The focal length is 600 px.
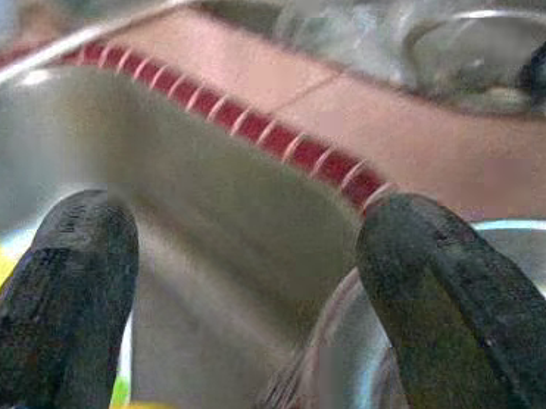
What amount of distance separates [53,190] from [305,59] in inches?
8.62

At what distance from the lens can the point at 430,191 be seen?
27.3 cm

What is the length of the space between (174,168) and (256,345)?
12.8cm

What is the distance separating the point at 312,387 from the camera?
6.68 inches

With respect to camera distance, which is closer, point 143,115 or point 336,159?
point 336,159

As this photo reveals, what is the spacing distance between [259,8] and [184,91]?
7.44 inches

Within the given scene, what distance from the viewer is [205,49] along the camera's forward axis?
39.5 cm

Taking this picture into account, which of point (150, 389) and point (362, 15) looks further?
point (362, 15)

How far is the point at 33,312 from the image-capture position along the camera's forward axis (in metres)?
0.064

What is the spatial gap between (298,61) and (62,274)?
1.063 ft

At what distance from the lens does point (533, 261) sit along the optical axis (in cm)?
21.6

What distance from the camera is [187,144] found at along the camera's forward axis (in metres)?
0.370

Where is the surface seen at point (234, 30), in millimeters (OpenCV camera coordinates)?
(-28, -125, 418)

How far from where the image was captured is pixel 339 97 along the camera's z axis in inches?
13.39

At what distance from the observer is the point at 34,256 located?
0.076 meters

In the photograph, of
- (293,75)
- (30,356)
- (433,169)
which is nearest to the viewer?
(30,356)

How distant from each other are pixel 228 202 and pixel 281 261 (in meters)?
0.050

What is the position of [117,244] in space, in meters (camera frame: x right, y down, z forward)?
(-0.025, 0.007, 0.093)

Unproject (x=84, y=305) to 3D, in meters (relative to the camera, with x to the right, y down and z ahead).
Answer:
(-0.023, 0.012, 0.070)

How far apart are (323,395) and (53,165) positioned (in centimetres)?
33.2

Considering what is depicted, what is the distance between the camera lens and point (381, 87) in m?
0.349

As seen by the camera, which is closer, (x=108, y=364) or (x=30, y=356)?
(x=30, y=356)

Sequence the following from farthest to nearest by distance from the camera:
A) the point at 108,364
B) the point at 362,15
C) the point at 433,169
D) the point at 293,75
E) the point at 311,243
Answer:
the point at 362,15 → the point at 293,75 → the point at 311,243 → the point at 433,169 → the point at 108,364
